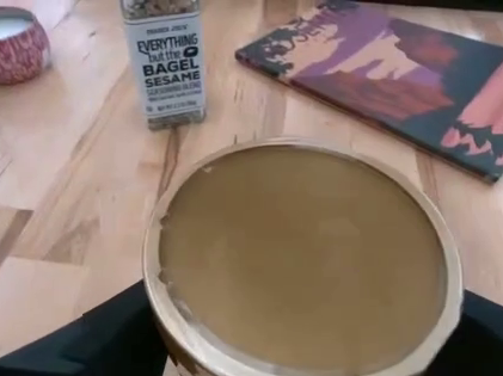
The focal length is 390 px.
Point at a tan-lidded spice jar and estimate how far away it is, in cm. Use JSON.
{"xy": [164, 25], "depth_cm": 21.3}
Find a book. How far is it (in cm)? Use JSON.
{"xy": [458, 91], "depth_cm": 28.9}
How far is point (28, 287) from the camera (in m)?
0.188
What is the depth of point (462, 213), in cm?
22.4
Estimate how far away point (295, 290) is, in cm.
7.7
